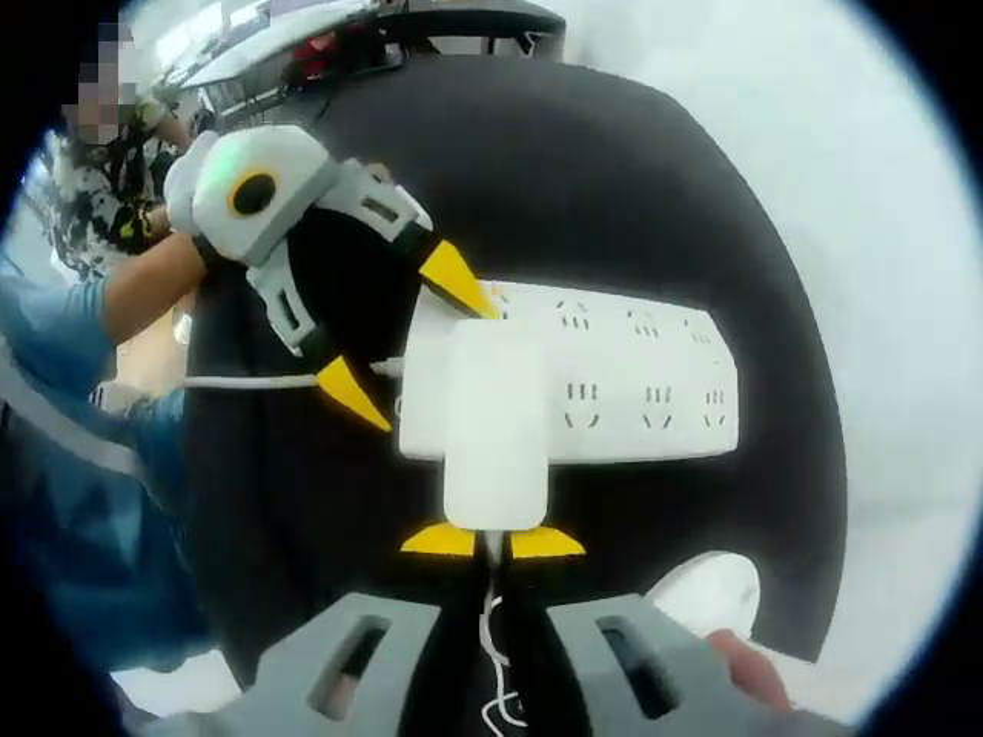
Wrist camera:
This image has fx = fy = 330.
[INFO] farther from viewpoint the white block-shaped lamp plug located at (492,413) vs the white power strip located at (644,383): The white power strip.
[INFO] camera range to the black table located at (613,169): 26.3 centimetres.
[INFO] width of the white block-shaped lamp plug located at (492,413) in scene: 3.2 centimetres.
